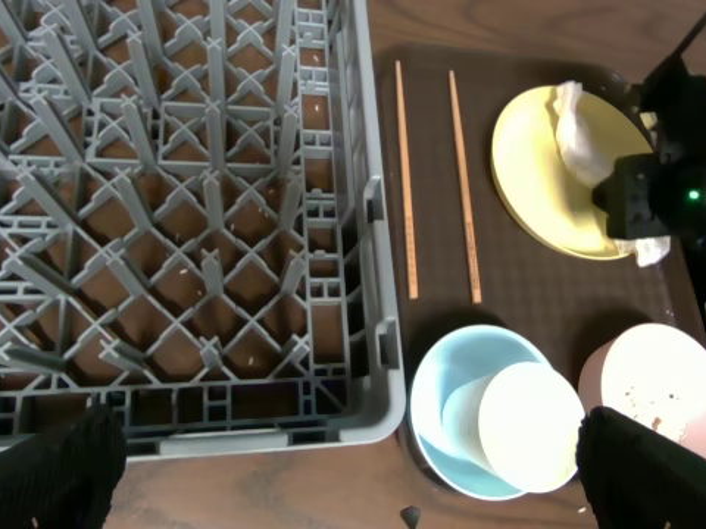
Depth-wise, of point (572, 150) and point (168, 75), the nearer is point (168, 75).
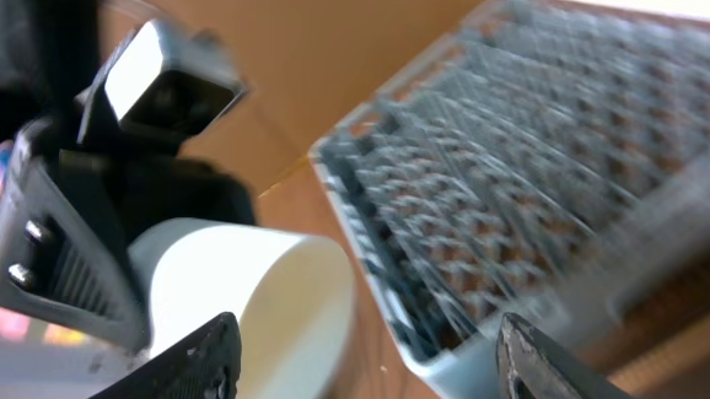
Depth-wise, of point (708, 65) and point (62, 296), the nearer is point (62, 296).
